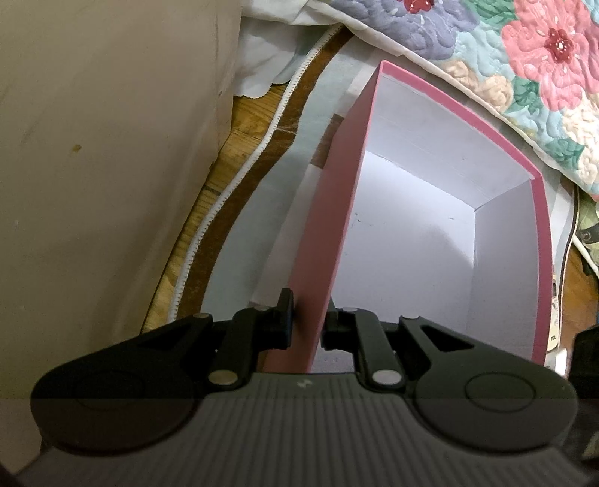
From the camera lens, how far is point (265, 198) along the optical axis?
0.784ft

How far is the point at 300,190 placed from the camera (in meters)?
0.247

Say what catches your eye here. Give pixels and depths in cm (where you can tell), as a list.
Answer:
- floral quilt [531,75]
- box [539,239]: 19.4 cm

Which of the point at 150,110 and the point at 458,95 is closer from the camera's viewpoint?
the point at 150,110

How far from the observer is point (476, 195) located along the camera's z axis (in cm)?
28.0

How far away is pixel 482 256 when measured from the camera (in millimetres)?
271

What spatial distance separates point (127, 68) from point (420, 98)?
0.671 feet

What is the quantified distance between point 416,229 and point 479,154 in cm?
10.1

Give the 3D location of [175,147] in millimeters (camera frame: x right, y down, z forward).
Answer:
(-68, -48, 139)

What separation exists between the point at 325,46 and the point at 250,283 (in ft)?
0.777

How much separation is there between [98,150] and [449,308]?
0.309 meters

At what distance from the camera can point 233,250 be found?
221 millimetres

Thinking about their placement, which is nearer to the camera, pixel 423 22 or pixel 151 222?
pixel 151 222

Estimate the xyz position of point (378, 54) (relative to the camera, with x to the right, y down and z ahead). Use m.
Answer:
(0.081, -0.185, 0.236)

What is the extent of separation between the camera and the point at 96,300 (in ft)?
0.343

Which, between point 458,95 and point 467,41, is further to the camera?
point 458,95

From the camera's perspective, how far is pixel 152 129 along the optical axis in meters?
0.106

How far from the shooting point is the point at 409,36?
7.21 inches
